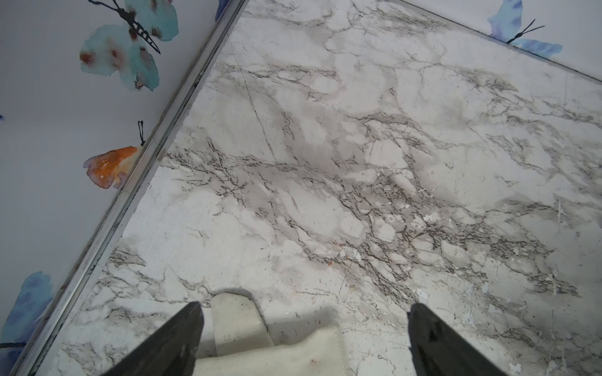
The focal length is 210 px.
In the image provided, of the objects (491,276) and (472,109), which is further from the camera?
(472,109)

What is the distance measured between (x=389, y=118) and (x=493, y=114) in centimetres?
16.1

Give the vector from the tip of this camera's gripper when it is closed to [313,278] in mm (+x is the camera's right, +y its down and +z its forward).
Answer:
(12, 45, 152)

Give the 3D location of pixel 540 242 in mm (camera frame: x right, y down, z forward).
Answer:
(309, 61, 274)

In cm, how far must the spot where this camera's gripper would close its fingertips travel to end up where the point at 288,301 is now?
16.0

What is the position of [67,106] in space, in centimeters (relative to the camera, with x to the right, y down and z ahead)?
(-25.4, -8.6, 22.7)

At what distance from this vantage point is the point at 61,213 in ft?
0.80

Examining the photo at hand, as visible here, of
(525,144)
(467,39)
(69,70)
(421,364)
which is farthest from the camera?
(467,39)

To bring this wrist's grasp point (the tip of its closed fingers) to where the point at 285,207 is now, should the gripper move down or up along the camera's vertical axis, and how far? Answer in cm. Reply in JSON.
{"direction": "up", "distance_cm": 3.2}

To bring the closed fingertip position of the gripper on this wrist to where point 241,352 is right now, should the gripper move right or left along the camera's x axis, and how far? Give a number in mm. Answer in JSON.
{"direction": "left", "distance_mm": 64}

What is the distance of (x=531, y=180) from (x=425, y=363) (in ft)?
1.16

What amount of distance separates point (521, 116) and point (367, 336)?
1.222 feet

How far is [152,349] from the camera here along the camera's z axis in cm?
6.7

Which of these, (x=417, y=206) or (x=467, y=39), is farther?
(x=467, y=39)

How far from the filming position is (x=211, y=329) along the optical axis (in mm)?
227

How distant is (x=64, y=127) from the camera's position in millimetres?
230

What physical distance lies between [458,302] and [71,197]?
474 millimetres

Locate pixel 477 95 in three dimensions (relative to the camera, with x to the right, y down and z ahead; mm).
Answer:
(264, -137, 320)

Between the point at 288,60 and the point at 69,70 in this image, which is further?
the point at 288,60

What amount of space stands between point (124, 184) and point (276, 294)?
251 mm

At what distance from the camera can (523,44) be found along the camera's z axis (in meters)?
0.35

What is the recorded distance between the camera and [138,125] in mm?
293

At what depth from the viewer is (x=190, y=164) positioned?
268 millimetres

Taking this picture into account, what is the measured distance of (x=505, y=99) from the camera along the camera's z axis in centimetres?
32.1

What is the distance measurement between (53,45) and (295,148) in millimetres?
255

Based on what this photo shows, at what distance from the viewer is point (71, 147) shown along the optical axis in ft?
0.79

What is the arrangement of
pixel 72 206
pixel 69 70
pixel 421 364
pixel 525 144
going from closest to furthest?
pixel 421 364 < pixel 69 70 < pixel 72 206 < pixel 525 144
